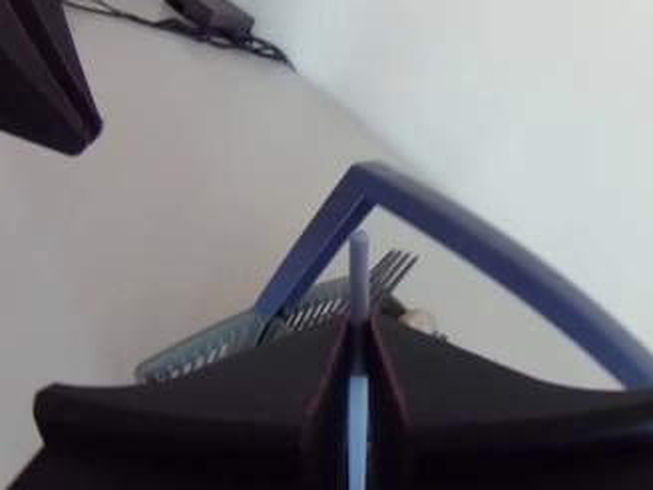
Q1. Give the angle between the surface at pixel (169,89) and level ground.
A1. approximately 0 deg

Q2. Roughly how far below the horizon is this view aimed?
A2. approximately 34 deg

